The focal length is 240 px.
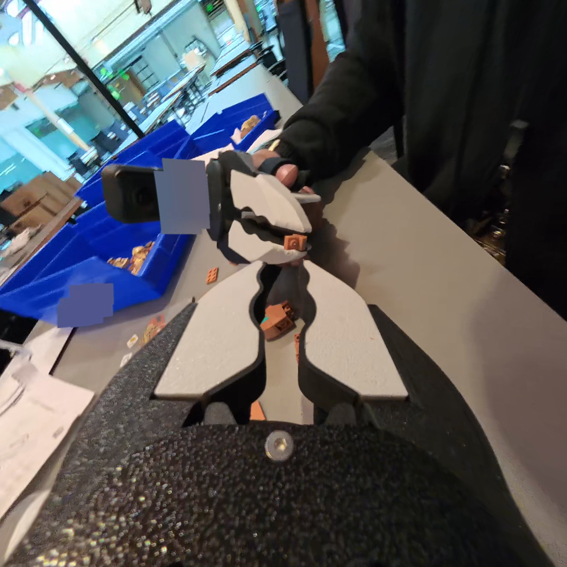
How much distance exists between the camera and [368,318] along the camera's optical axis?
8.7 cm

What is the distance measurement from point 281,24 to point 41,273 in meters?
1.132

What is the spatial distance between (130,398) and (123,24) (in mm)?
6887

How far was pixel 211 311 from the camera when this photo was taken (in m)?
0.090

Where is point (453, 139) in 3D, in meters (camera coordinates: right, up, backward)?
(0.138, 0.117, -0.194)

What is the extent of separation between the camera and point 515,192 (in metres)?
0.154

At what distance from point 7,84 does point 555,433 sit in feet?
25.154

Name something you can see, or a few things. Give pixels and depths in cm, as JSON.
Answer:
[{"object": "small flat plate", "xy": [212, 274], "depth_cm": 33.0}, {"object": "grey table", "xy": [414, 260], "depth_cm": 21.0}, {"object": "brown brick assembly", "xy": [277, 322], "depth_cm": 21.6}]

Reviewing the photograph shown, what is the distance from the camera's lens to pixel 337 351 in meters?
0.074

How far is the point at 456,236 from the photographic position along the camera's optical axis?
20.6cm

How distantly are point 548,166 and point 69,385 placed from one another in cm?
52.3

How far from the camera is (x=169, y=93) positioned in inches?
185.46

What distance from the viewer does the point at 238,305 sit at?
0.093 meters

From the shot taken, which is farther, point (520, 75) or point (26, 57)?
point (26, 57)

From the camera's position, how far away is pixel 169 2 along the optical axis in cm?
429.4

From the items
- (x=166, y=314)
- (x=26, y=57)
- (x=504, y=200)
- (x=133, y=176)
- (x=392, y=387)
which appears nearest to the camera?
(x=392, y=387)

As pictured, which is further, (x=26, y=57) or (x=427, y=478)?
(x=26, y=57)

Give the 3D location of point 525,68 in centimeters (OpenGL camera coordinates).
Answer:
(13.0, 11.6, -12.8)
